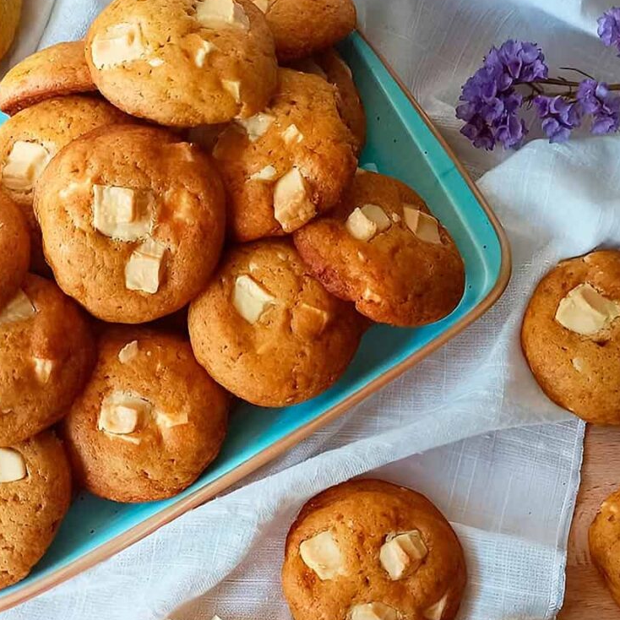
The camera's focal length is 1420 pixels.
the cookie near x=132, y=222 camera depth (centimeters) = 41.2
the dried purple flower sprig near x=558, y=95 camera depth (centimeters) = 48.0
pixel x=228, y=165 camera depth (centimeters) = 42.0
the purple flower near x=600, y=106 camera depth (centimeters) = 46.6
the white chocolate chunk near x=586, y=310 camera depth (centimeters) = 46.0
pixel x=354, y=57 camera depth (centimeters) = 47.0
